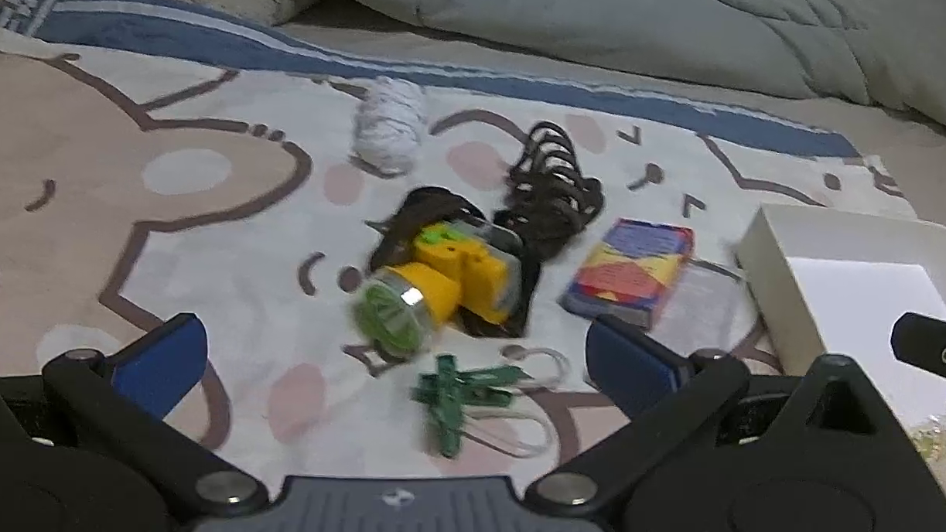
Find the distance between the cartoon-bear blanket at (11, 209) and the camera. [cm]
About 33.1 cm.
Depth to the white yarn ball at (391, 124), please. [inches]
The white yarn ball at (391, 124) sits about 16.7 in away.
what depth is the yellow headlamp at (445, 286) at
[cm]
Looks like 31.2 cm.
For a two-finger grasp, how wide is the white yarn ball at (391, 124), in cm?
It's about 5.6 cm across.
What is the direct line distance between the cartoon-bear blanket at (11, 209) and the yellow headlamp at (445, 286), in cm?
Just about 29.2 cm.
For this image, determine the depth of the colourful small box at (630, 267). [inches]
I'd say 13.7 in.
